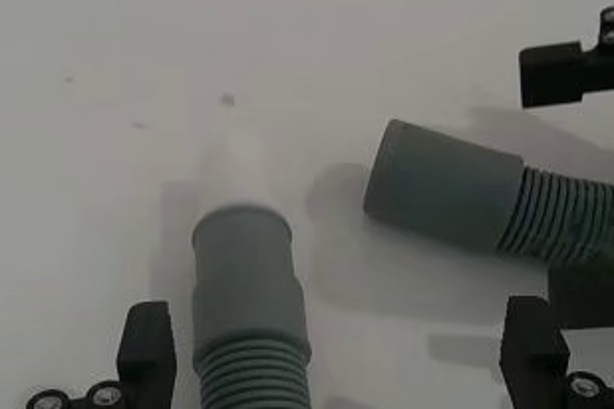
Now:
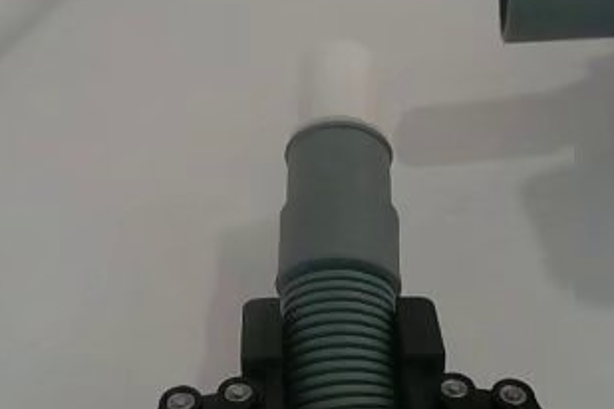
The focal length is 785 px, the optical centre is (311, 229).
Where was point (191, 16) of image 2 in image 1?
[125, 11]
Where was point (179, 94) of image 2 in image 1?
[99, 92]
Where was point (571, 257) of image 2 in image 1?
[460, 352]
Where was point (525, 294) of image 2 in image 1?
[412, 382]
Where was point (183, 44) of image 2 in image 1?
[112, 39]
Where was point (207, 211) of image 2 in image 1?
[107, 227]
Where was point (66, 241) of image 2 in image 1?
out of view
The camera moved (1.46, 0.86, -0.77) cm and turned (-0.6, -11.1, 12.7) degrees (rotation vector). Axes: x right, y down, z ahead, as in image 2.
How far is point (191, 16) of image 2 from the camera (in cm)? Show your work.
In image 1: (125, 11)
Lens distortion: small
Without the rotation = (125, 11) rotated by (0.6, 11.1, -12.7) degrees = (236, 38)
Disparity in x = 236 − 191 = 45 px
Pixels from centre = 236 − 311 = -75 px
Depth = (focal length × move right − pixels from centre × move ahead) ÷ disparity = (785 × 1.46 − (-75) × (-0.77)) ÷ 45 = (1146.1 − 57.75) ÷ 45 = 1088.35 ÷ 45 = 24.2 cm
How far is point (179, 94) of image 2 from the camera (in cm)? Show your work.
In image 1: (99, 92)
Lens distortion: small
Without the rotation = (99, 92) rotated by (0.6, 11.1, -12.7) degrees = (230, 120)
Disparity in x = 230 − 179 = 51 px
Pixels from centre = 230 − 311 = -81 px
Depth = (focal length × move right − pixels from centre × move ahead) ÷ disparity = (785 × 1.46 − (-81) × (-0.77)) ÷ 51 = (1146.1 − 62.37) ÷ 51 = 1083.73 ÷ 51 = 21.2 cm
